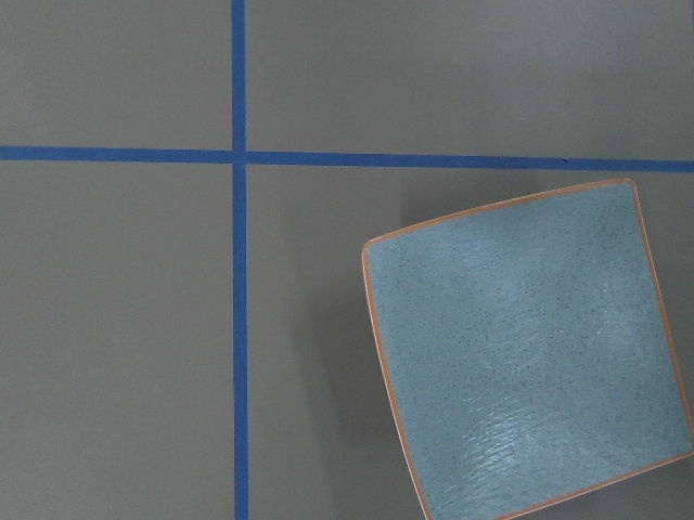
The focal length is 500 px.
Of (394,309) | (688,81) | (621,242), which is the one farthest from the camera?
(688,81)

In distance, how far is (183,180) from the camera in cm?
38.3

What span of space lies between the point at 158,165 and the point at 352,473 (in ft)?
0.92

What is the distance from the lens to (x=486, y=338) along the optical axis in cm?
35.8

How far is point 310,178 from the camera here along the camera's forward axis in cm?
39.7

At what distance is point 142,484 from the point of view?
1.215 ft

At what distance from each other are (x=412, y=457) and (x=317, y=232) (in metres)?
0.18

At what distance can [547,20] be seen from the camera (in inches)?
16.93

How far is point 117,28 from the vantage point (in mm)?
380

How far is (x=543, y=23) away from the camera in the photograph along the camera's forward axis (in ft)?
1.41

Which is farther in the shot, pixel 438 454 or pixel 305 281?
pixel 305 281

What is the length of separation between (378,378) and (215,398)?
126 mm

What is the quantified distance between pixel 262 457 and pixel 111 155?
255mm

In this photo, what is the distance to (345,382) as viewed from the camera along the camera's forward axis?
393 mm

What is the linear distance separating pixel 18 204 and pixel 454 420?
34.9cm

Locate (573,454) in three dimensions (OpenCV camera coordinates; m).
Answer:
(0.161, 0.137, 0.357)

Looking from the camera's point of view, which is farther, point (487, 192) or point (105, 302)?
point (487, 192)

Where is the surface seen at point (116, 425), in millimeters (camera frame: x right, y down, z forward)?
(-169, 120, 369)

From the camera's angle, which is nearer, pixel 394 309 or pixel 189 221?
pixel 394 309

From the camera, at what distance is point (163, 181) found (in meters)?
0.38

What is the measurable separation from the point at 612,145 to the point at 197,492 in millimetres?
440

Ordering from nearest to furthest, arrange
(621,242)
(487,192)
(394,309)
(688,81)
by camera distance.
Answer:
(394,309)
(621,242)
(487,192)
(688,81)

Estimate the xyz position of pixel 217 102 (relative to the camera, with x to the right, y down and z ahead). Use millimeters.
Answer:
(-100, -123, 389)
